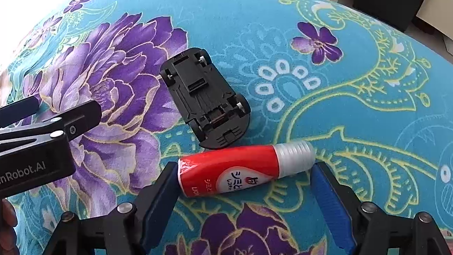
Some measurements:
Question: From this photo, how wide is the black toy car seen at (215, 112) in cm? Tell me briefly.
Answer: The estimated width of the black toy car seen at (215, 112) is 3.3 centimetres.

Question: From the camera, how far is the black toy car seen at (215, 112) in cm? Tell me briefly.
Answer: Along the camera's viewing axis, the black toy car seen at (215, 112) is 11.9 centimetres out.

